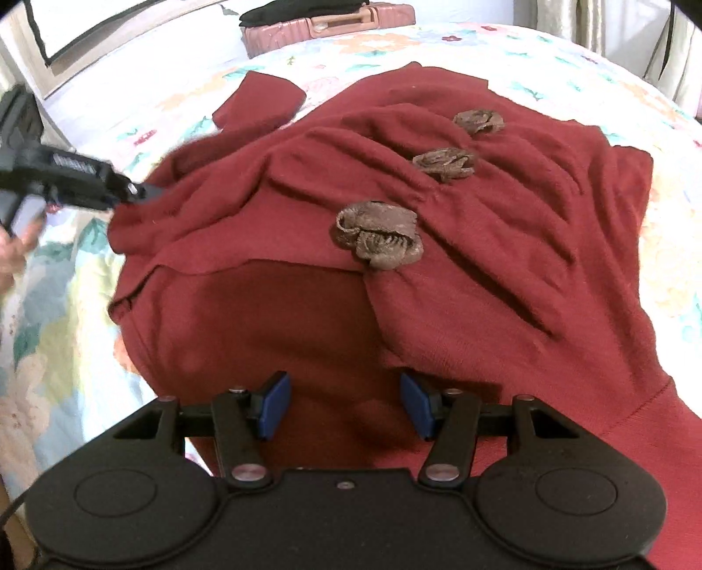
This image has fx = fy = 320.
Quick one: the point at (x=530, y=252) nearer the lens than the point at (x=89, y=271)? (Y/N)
Y
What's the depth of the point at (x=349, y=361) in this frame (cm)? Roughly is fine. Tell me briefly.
Depth: 15 centimeters.
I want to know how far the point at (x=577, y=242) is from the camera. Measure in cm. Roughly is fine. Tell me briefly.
About 15 centimeters.
